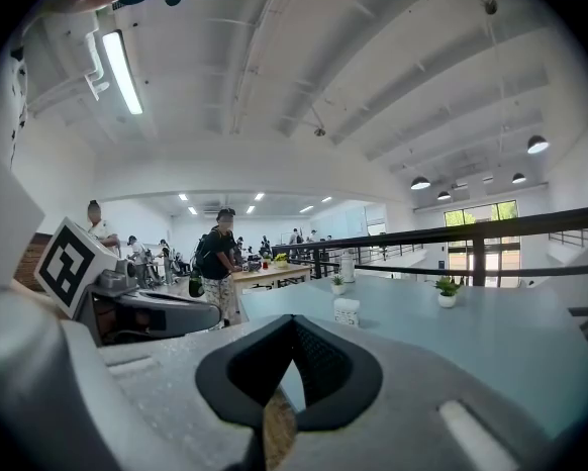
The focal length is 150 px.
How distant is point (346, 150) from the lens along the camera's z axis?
13.741ft

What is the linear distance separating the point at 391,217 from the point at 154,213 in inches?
346.65

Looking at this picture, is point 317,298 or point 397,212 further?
point 397,212

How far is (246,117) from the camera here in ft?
8.66

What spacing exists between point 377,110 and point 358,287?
3.79 metres

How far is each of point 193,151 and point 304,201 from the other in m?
3.89

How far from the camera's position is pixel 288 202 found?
555.6 cm

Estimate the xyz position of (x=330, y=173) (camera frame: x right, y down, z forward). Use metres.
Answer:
(0.974, -1.658, 3.867)

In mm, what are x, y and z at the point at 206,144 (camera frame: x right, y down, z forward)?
(-1784, -1884, 2651)

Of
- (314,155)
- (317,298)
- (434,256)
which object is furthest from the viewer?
(434,256)

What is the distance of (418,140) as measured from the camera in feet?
10.71

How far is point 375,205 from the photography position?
5467 mm

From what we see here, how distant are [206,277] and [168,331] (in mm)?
1869

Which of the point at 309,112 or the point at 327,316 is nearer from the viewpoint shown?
the point at 327,316

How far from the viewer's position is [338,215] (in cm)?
583.6

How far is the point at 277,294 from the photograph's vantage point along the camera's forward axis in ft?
2.57

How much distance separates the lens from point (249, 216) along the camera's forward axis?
17.550ft

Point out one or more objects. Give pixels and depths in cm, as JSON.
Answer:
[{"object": "small container", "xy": [346, 310], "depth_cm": 38.5}]
